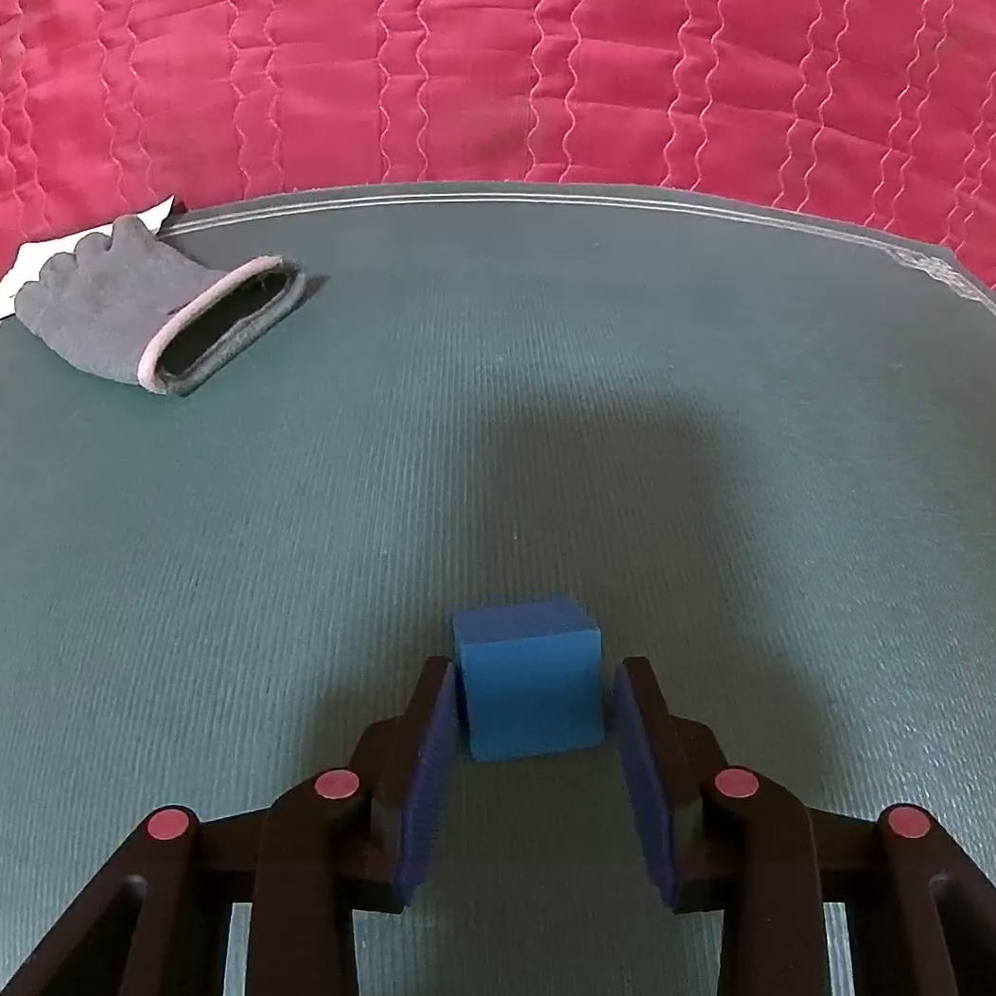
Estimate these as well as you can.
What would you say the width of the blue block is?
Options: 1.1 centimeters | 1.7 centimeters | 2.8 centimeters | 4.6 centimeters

2.8 centimeters

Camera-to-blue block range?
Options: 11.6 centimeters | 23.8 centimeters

11.6 centimeters

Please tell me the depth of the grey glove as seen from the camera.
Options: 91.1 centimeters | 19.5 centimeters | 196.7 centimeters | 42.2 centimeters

19.5 centimeters

